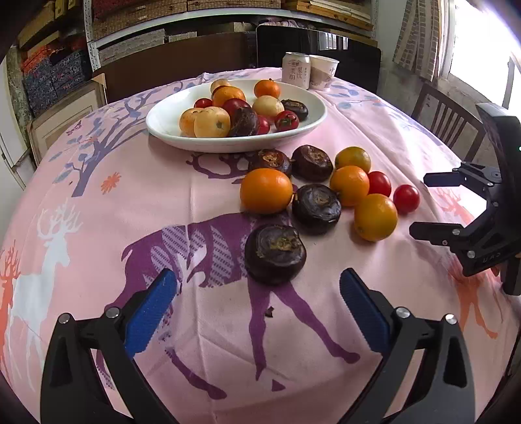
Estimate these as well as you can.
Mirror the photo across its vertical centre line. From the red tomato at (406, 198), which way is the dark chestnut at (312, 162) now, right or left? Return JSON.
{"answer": "right"}

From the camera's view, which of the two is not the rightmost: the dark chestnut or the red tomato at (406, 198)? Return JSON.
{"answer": "the dark chestnut"}

